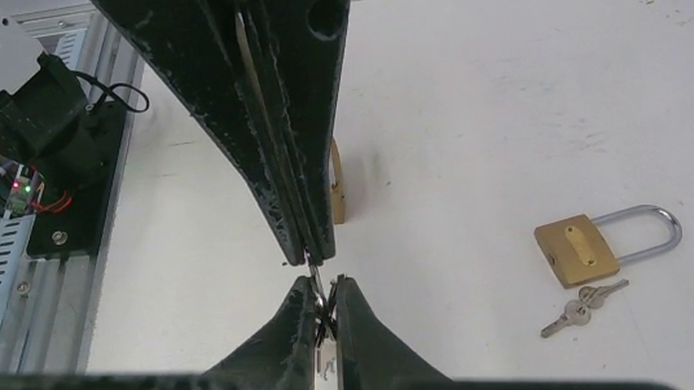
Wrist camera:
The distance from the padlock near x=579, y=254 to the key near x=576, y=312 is 47 mm.
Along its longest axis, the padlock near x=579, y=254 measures 118 mm.
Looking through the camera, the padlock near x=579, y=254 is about 408 mm away.
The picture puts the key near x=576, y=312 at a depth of 397 mm.
